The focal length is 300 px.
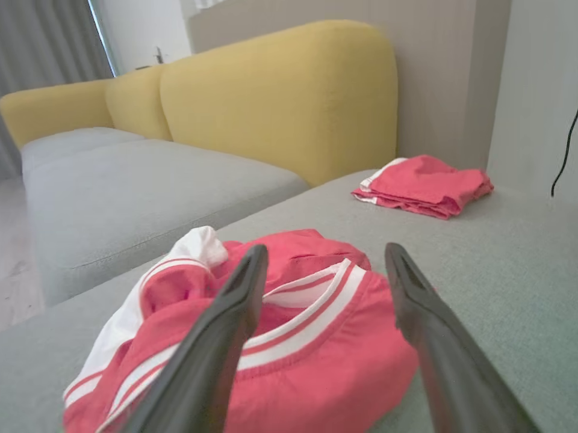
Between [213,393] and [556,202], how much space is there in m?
0.53

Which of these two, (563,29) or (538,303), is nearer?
(538,303)

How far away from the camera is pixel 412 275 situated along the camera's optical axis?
0.282ft

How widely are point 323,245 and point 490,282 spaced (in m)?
0.17

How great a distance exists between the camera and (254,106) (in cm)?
89.5

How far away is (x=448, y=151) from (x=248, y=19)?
39.65 inches

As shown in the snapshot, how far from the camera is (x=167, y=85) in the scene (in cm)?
139.6

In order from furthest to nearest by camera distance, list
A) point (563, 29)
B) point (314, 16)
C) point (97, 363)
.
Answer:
1. point (314, 16)
2. point (563, 29)
3. point (97, 363)

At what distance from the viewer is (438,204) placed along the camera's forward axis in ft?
1.22

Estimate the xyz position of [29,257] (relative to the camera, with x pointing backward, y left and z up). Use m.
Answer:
(-1.333, 1.097, -0.174)

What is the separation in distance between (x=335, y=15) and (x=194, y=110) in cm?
64.3

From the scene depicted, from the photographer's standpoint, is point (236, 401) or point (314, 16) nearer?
point (236, 401)

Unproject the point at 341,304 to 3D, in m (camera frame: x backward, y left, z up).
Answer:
(-0.171, -0.031, -0.052)

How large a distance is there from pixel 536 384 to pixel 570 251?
7.93 inches

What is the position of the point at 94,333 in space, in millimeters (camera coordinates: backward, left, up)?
(-273, 172, -104)

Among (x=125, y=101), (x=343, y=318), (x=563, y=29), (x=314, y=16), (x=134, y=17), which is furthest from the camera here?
(x=134, y=17)

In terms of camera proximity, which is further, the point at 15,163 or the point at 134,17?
the point at 15,163

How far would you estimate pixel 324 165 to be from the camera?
0.77m

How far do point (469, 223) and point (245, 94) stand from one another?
764mm

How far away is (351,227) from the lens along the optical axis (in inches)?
14.80

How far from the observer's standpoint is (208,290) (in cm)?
19.7

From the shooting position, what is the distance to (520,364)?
0.605 feet

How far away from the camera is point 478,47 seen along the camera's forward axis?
69.6 cm
